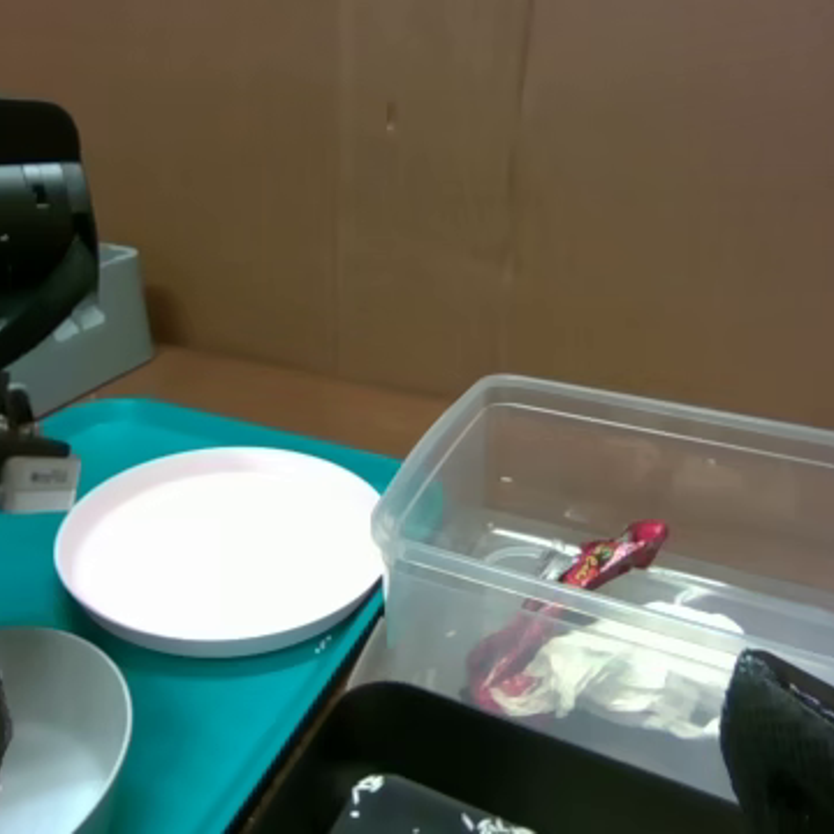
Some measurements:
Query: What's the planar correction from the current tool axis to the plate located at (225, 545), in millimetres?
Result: The in-plane displacement from the gripper axis to the plate located at (225, 545) amounts to 80 mm to the left and 175 mm down.
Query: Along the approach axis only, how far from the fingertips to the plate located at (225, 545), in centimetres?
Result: 28.7 cm in the pointing direction.
